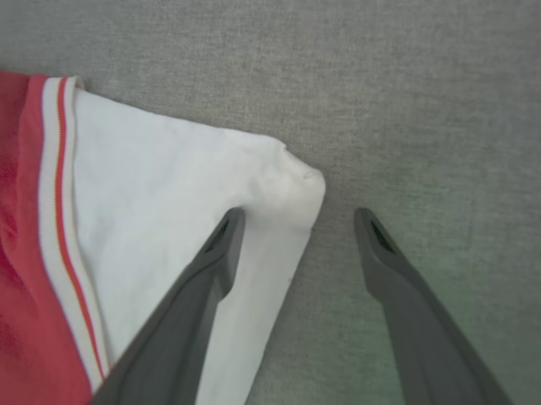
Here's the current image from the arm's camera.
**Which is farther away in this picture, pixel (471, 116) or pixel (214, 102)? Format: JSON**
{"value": "pixel (214, 102)"}

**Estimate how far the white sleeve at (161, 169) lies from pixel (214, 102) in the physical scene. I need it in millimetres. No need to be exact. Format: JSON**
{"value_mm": 37}

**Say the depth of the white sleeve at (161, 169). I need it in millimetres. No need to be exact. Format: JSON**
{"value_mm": 121}

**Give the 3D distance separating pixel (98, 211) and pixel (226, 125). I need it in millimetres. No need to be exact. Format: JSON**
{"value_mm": 69}

